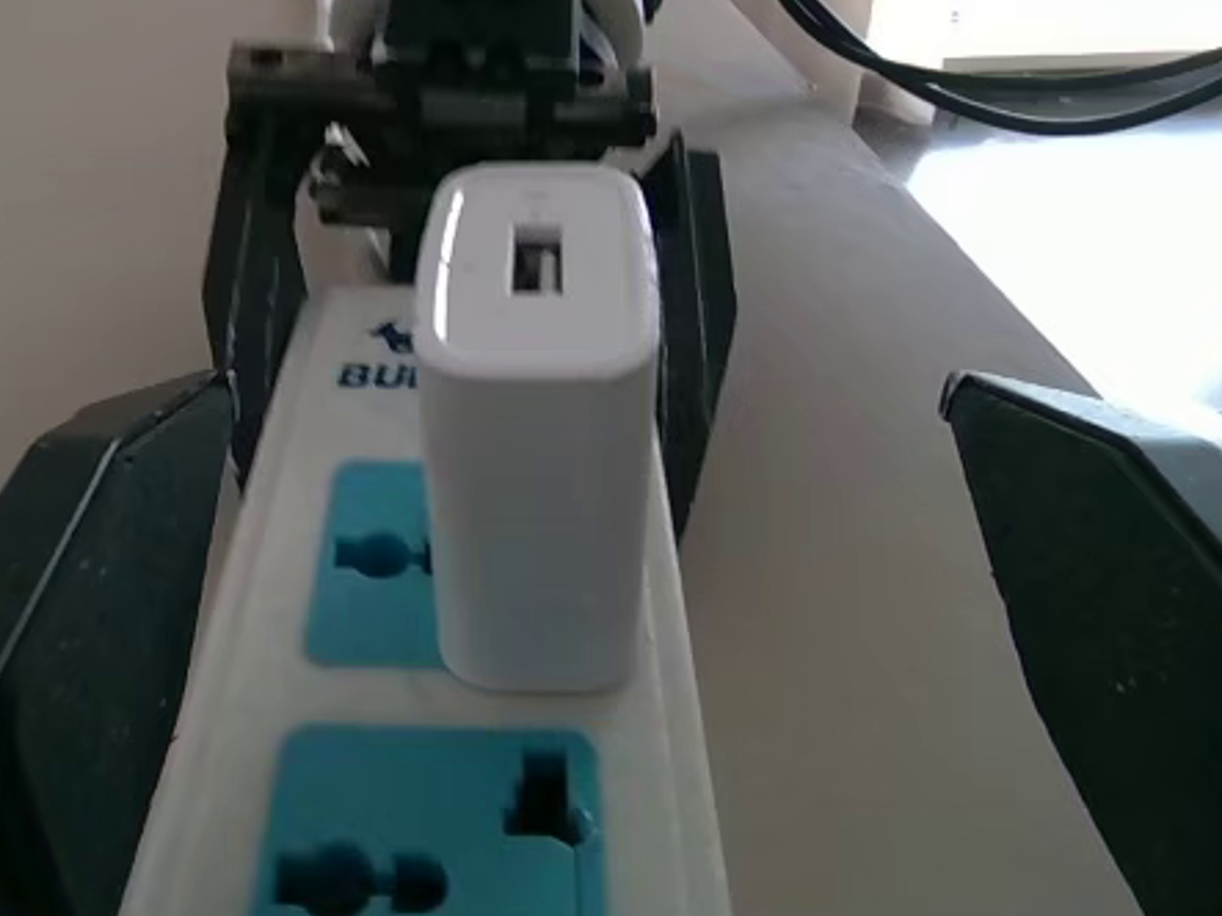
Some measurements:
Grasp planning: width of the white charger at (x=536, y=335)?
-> 22 mm.
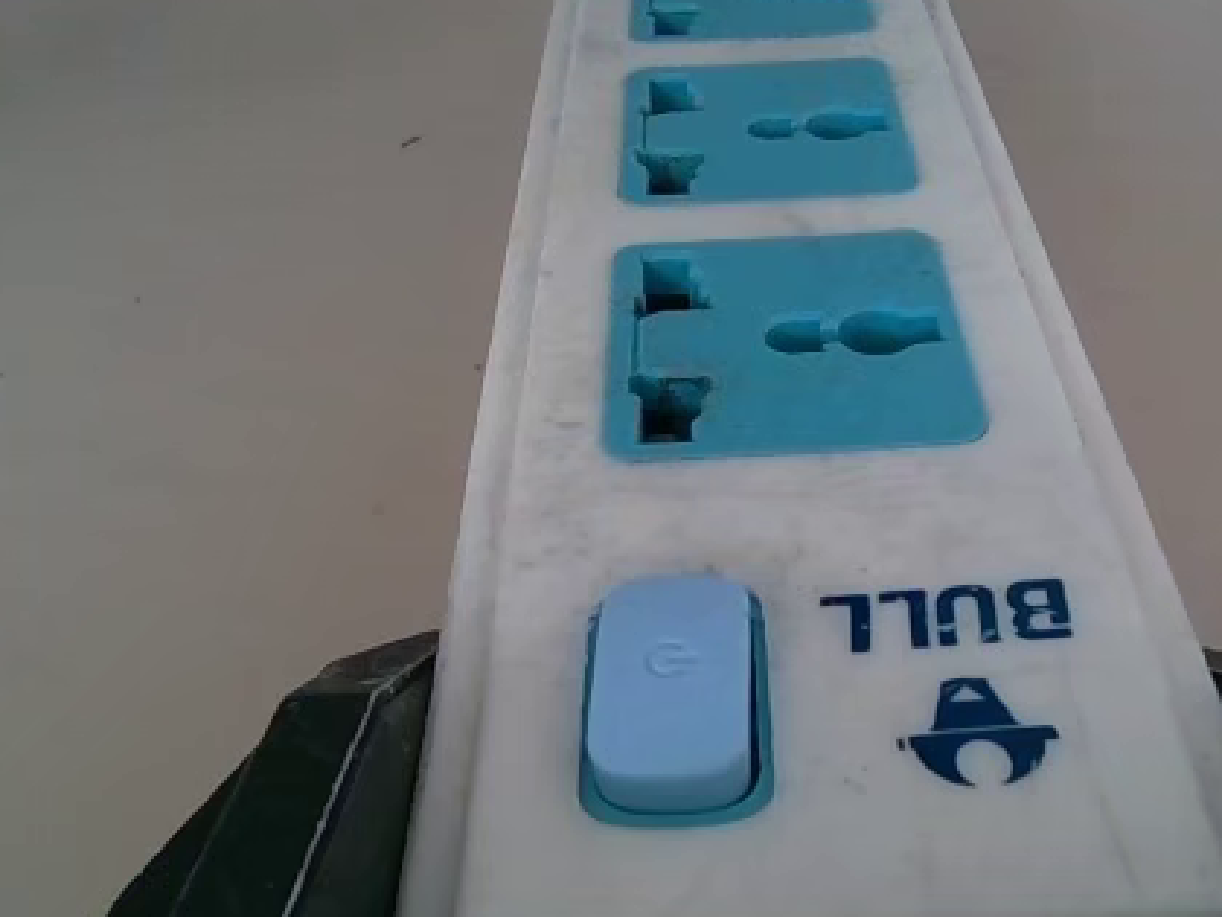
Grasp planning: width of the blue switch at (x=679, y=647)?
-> 12 mm.
